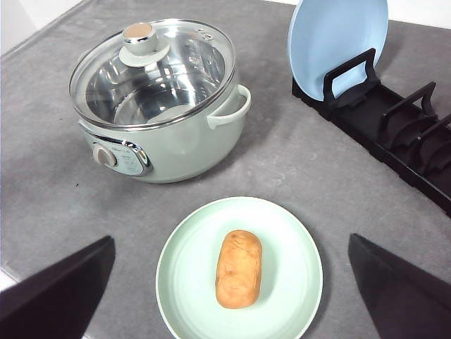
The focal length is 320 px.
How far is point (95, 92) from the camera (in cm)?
49.2
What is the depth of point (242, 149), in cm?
52.8
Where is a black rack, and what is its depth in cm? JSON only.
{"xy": [404, 134], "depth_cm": 48.2}
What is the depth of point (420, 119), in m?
0.485
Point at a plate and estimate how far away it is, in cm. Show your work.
Pixel: (282, 313)
Edges: (157, 268), (321, 268)
Apparent span = 321 - 157 = 164 px
True span ≈ 19.9 cm
Depth = focal length * true span / apparent span = 320 * 19.9 / 164 = 38.8 cm
